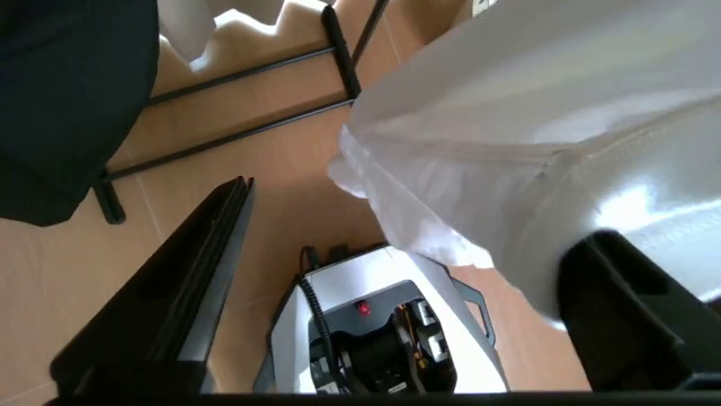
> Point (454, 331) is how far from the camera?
about 0.923 m
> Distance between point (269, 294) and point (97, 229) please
about 0.504 m
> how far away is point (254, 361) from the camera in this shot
about 1.075 m
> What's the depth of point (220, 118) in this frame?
about 1.094 m
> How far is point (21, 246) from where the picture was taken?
about 0.977 m
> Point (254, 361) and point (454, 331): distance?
about 0.580 m
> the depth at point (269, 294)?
about 1.096 m
